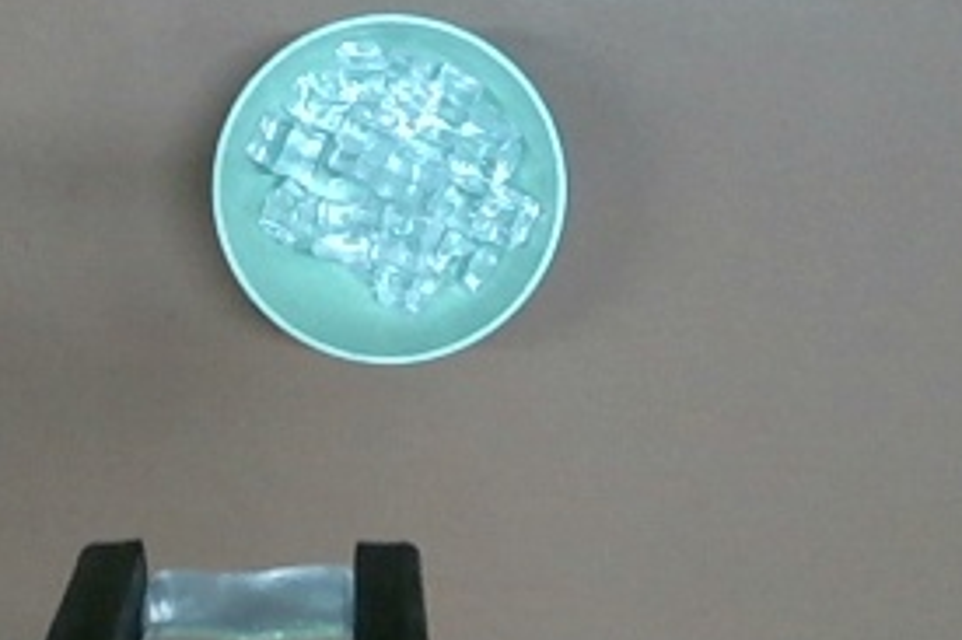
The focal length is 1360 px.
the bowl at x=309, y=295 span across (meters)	0.137
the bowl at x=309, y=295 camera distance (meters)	0.548
